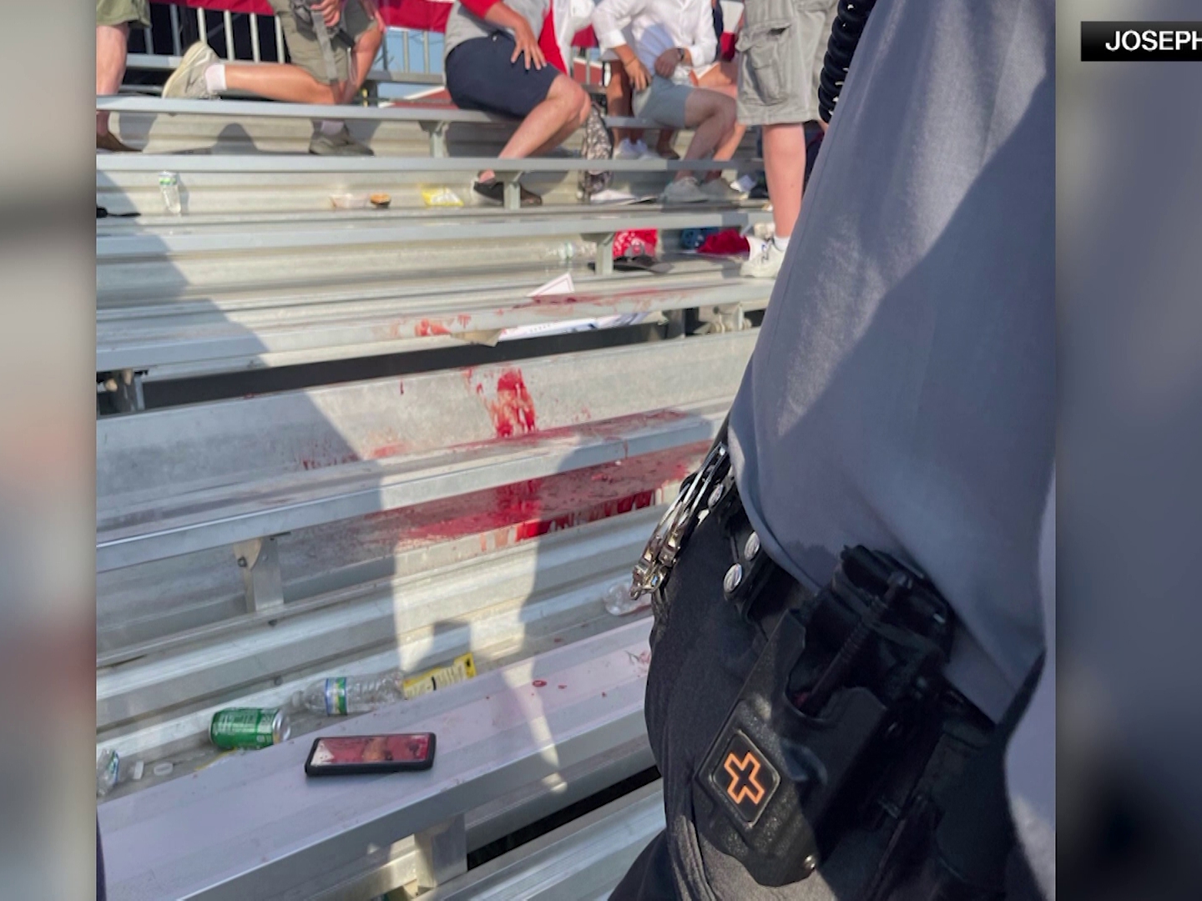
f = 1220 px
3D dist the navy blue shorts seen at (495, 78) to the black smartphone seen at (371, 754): 2.5 m
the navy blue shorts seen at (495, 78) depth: 3.5 m
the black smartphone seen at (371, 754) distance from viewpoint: 1.5 m
